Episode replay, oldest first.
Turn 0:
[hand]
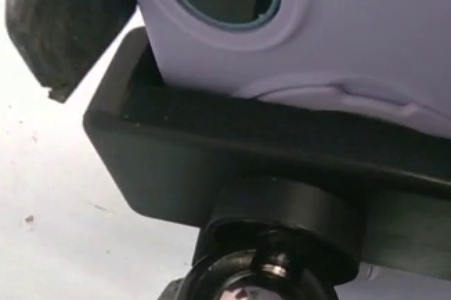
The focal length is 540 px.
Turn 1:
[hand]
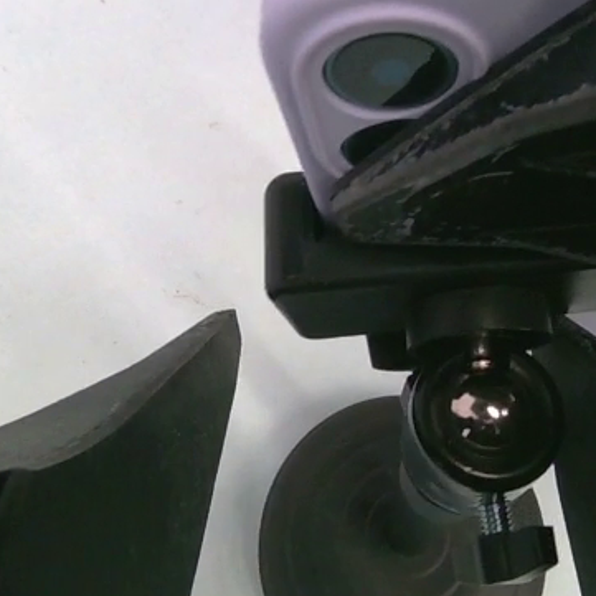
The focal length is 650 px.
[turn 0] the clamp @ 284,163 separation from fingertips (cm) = 6.5
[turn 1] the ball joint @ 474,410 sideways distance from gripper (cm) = 1.6 right
